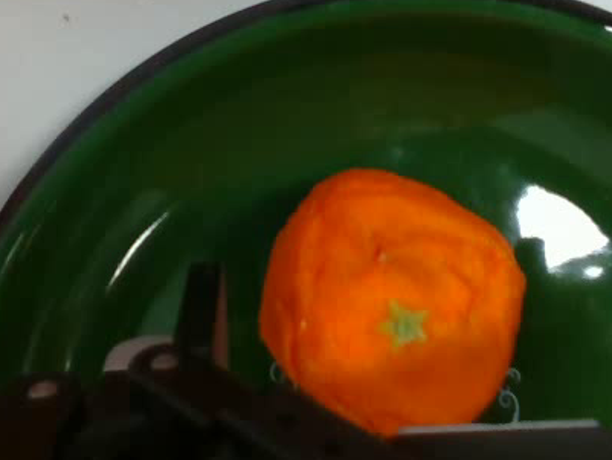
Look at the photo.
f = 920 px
Query: between the point at x=306, y=367 and the point at x=243, y=416 which is further from camera
A: the point at x=243, y=416 B: the point at x=306, y=367
Result: B
Query: How far into the scene is the point at x=450, y=87, counting from the camera?
A: 23 cm B: 44 cm
Result: A
Query: What's the camera's distance to the point at x=258, y=421?
A: 24 cm B: 3 cm C: 6 cm D: 12 cm
Result: D
Query: Report the depth value at the point at x=441, y=185.
A: 49 cm B: 24 cm
Result: B
Query: how far away is the point at x=252, y=109 from the camera in this shot
A: 38 cm B: 64 cm C: 22 cm D: 108 cm
Result: C
Query: What depth does the camera see the point at x=394, y=179 at?
A: 20 cm B: 12 cm
Result: A
Query: What is the Euclidean distance between the point at x=243, y=416 and the point at x=450, y=87?
A: 1 cm B: 6 cm C: 13 cm D: 3 cm
Result: C
Query: dist the point at x=258, y=421 to the point at x=306, y=367?
A: 16 cm B: 8 cm
Result: B
